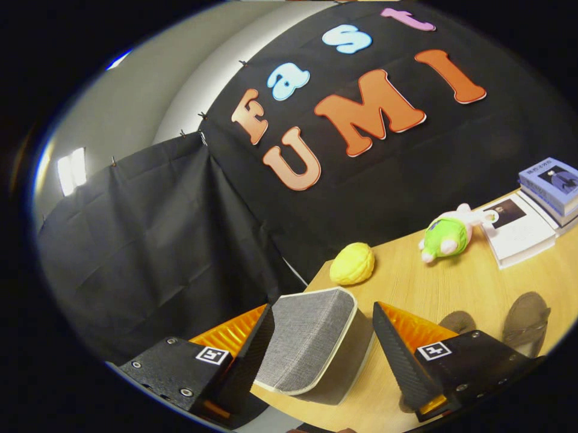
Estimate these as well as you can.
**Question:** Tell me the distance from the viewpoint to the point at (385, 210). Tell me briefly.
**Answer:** Estimated at 0.749 m.

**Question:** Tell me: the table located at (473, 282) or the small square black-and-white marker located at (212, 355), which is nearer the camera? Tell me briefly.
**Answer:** The small square black-and-white marker is nearer.

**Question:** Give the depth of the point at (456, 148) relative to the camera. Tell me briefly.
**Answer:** The depth is 0.467 m.

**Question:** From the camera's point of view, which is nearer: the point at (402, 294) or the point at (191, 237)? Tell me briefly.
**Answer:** That would be the point at (402, 294).

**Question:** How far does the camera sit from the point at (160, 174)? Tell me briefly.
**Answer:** 1.118 m.

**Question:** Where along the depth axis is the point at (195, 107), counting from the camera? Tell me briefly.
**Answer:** That's 1.625 m.

